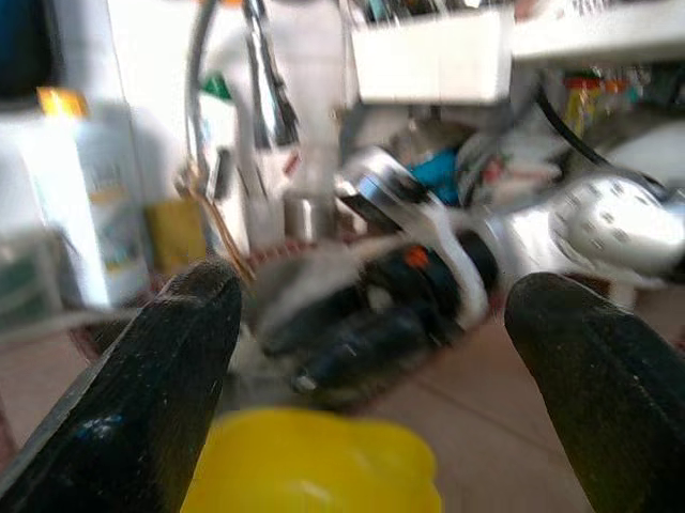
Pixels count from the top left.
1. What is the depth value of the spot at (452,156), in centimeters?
67.9 cm
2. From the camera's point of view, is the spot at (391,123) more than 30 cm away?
yes
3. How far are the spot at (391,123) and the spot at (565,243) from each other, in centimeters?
57.0 cm
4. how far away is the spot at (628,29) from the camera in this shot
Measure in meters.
0.433 m
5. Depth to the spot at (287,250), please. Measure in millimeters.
670 mm
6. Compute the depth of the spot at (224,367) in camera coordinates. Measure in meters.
0.091 m
